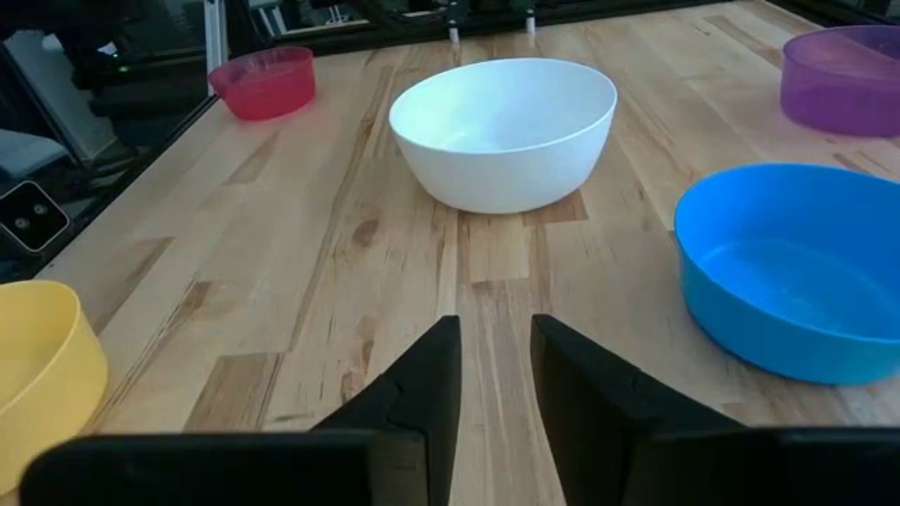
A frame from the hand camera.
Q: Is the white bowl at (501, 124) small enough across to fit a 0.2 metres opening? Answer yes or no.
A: yes
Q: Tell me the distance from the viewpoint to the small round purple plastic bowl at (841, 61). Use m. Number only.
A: 0.393
